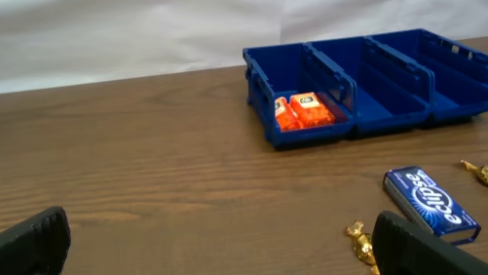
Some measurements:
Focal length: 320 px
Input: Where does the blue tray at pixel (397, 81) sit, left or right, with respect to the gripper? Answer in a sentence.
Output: Measured against the claw, the blue tray at pixel (397, 81) lies right.
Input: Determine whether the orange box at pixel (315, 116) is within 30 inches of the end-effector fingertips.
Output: yes
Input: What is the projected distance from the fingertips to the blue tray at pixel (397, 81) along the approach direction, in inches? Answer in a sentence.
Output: The forward distance from the fingertips along the approach axis to the blue tray at pixel (397, 81) is 13.7 inches.
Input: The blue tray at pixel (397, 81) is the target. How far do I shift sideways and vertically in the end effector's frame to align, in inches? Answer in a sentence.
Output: Aligning the claw with the blue tray at pixel (397, 81) in the gripper's frame takes 9.0 inches right and 3.1 inches down.
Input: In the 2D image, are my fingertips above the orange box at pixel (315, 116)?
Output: No.
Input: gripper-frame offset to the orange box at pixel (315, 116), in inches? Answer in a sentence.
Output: In the end effector's own frame, reaching the orange box at pixel (315, 116) takes a move of 4.3 inches right, 4.2 inches down and 11.4 inches forward.
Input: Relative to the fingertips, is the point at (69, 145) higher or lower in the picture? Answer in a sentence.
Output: The point at (69, 145) is higher in the picture.
